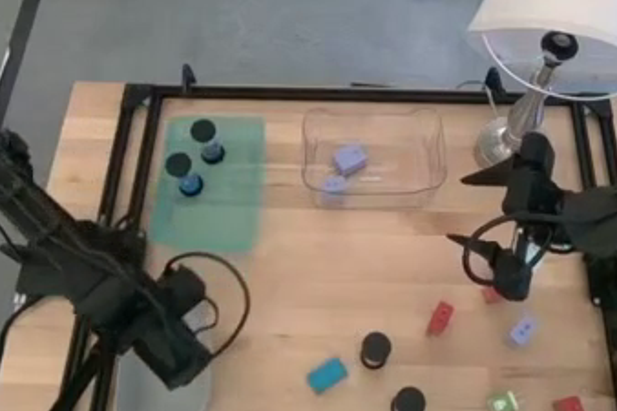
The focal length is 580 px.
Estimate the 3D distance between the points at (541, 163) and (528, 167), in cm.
1.4
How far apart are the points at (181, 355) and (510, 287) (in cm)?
37.2
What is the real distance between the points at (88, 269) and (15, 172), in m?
0.141
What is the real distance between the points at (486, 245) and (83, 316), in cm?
44.0
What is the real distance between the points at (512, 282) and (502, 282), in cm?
0.9
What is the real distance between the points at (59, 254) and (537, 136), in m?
0.543
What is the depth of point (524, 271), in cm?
62.9
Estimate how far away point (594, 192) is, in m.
0.530
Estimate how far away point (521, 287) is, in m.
0.624
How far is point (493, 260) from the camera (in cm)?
63.6
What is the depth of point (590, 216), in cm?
52.9
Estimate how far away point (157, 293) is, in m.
0.655
